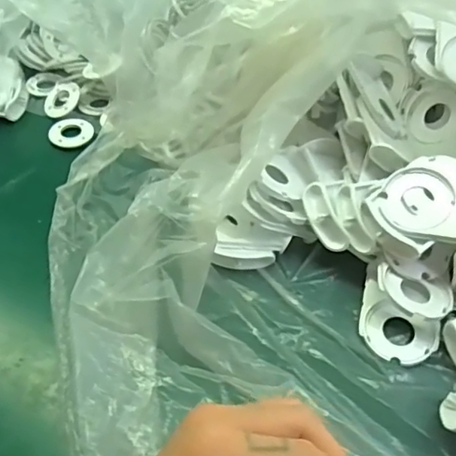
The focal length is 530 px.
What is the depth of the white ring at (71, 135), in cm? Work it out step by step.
Edge pixels: (47, 133), (95, 133)
True span ≈ 4.9 cm
Span in pixels = 95 - 47 = 48 px
Distance = focal length · true span / span in pixels = 530 · 4.9 / 48 = 54.1 cm
